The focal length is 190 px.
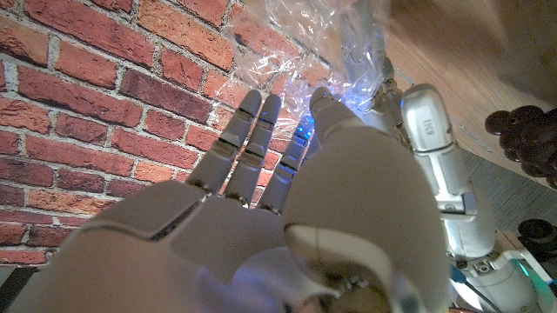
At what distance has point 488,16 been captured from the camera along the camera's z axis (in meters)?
0.12

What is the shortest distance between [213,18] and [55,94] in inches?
13.55

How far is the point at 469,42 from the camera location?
0.496 feet

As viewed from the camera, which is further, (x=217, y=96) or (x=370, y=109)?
(x=217, y=96)

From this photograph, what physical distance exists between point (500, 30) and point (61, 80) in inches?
24.78

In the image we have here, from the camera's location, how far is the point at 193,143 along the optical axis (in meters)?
0.52

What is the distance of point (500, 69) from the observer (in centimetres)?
16.1

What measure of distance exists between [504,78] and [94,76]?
2.047 feet

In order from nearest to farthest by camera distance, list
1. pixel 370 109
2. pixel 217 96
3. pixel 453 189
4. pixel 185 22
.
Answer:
pixel 453 189
pixel 370 109
pixel 185 22
pixel 217 96

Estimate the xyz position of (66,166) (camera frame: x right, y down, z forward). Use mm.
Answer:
(-509, 7, 457)

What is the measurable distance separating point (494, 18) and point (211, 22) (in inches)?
17.58

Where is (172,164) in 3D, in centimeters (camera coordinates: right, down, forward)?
(-30.1, 0.4, 53.4)

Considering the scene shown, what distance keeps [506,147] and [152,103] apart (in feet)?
1.91

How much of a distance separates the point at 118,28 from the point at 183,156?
27.6 centimetres

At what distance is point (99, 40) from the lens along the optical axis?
36.8 centimetres

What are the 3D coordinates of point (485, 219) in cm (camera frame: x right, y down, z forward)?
(12.6, 3.2, 12.0)

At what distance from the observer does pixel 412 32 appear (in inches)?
7.09

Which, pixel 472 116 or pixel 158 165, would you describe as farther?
pixel 158 165

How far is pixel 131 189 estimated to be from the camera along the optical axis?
537mm

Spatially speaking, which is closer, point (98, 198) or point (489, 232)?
point (489, 232)

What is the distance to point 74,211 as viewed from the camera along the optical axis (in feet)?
1.71

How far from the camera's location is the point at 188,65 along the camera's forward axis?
1.416 ft

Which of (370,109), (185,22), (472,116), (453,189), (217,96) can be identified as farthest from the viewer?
(217,96)
